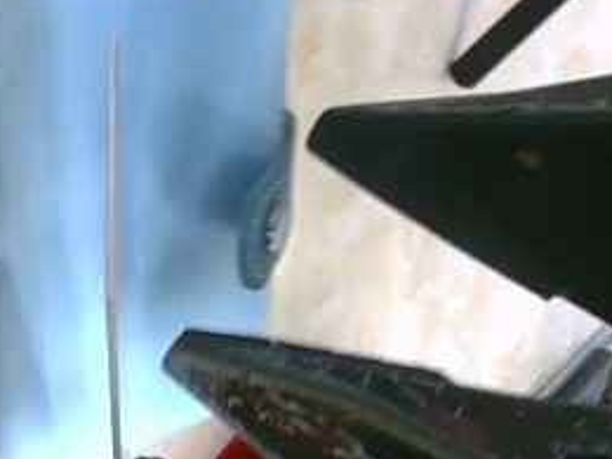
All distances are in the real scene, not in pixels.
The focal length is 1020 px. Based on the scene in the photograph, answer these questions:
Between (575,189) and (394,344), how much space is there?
0.498 feet

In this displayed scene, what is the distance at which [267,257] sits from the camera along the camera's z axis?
0.658 feet

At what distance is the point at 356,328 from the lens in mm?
317

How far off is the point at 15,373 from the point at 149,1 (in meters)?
0.068

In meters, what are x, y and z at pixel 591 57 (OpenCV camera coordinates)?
(0.111, -0.067, 0.440)

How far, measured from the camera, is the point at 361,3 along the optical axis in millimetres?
260

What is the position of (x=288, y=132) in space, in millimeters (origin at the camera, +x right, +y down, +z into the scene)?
(-4, -18, 204)

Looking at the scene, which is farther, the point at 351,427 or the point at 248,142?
the point at 248,142

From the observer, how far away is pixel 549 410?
0.146 m

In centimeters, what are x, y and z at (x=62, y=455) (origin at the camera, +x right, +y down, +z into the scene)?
(-4.7, 4.4, 19.0)

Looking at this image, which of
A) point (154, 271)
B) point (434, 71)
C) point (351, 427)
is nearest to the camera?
point (351, 427)

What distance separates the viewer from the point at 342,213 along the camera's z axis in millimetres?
286

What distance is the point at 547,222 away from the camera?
0.214 meters

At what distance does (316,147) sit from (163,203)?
0.048 meters

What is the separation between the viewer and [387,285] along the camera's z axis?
0.328 m

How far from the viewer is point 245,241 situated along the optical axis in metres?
0.194

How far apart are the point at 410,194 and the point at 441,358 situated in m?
0.184

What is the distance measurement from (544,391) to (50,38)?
44.3cm

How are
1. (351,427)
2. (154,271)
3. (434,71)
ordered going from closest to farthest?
1. (351,427)
2. (154,271)
3. (434,71)

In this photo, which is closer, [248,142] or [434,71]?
[248,142]

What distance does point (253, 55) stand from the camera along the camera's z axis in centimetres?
19.2

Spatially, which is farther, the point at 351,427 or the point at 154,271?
the point at 154,271

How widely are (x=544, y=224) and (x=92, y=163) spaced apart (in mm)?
94
